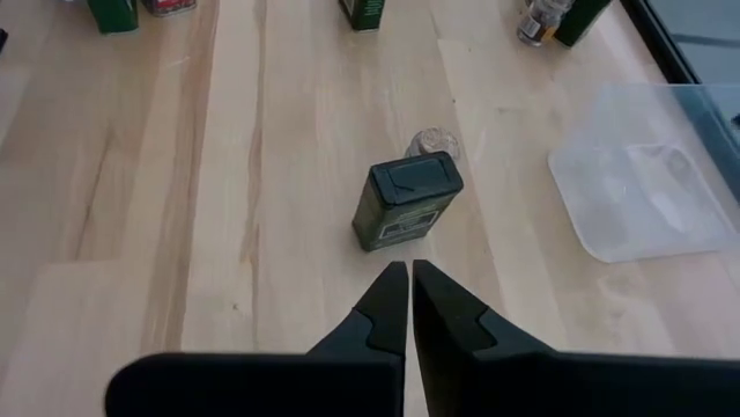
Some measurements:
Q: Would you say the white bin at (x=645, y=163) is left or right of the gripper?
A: right
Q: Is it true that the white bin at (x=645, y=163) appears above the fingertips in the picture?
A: yes
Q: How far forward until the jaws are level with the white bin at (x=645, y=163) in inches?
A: about 12 inches
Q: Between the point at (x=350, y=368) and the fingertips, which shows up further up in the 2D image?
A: the fingertips
